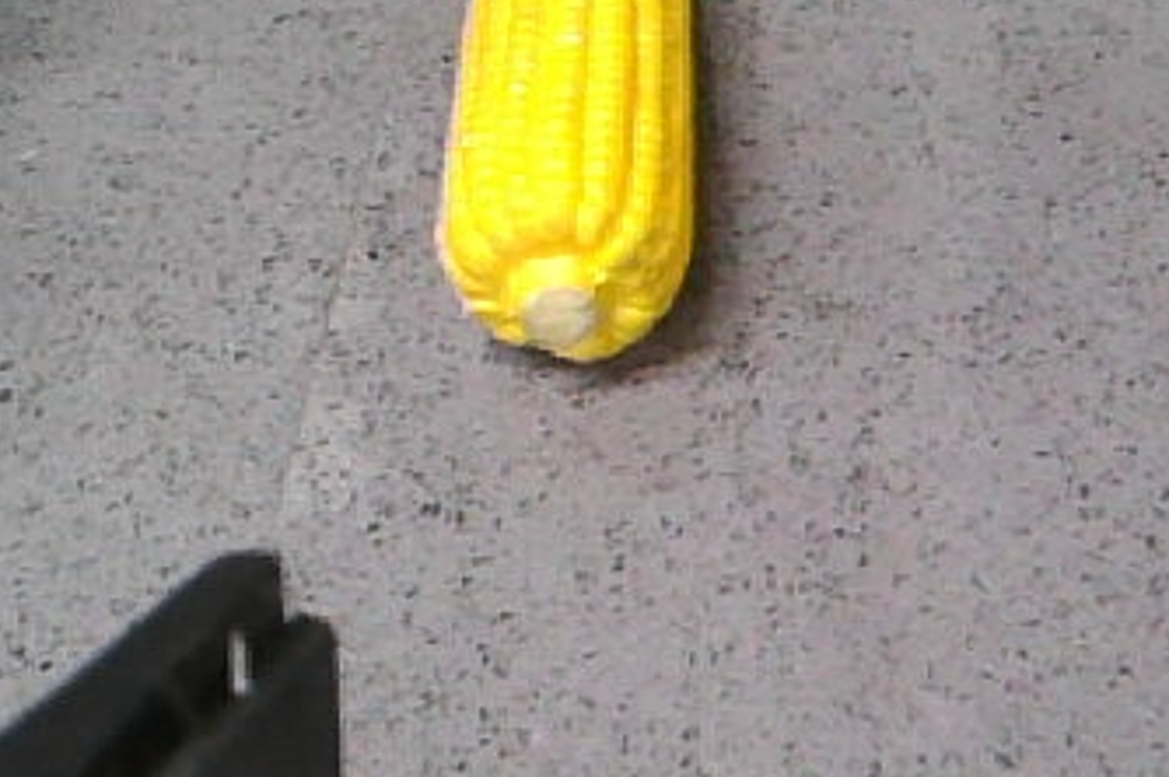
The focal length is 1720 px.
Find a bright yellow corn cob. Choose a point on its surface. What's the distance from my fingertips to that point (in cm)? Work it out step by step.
Where the fingertips would meet: at (809, 663), depth ≈ 11.7 cm
Bright yellow corn cob: at (561, 232), depth ≈ 31.3 cm
Forward = object depth − fingertip depth = 31.3 − 11.7 = 19.6 cm
Right of the fingertips ≈ -4.0 cm
Down from the fingertips ≈ -2.4 cm
Total distance = √(forward² + right² + down²) = √(19.6² + (-4.0)² + (-2.4)²) = 20.1 cm
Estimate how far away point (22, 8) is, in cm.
42.9
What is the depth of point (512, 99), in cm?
32.9
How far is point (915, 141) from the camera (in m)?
0.383
